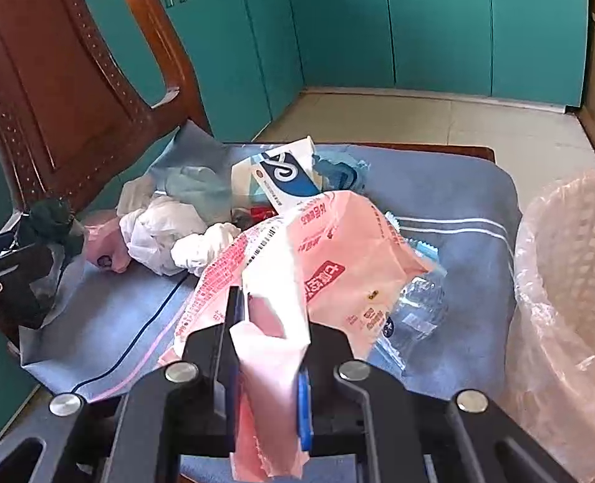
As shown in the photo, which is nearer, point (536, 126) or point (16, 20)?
point (16, 20)

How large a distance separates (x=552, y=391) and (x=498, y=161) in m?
1.130

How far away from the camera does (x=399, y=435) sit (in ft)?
0.192

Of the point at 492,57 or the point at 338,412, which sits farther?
the point at 492,57

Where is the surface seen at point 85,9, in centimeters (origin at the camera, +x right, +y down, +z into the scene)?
(-23.7, -25.8, 32.6)

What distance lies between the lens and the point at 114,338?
0.980ft

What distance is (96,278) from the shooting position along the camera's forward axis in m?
0.360

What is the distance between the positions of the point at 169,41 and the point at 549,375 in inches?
21.41

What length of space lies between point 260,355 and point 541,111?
1.707 m

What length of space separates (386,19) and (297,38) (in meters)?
0.414

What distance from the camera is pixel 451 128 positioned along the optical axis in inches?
51.94

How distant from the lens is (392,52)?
141.7 centimetres

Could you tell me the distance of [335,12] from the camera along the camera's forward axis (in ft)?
4.515

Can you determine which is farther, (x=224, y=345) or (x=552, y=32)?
(x=552, y=32)

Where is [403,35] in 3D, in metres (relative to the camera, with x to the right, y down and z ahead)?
(0.446, -0.815, 1.350)

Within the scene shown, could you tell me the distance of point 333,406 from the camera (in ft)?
0.239

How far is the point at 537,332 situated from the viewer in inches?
7.34
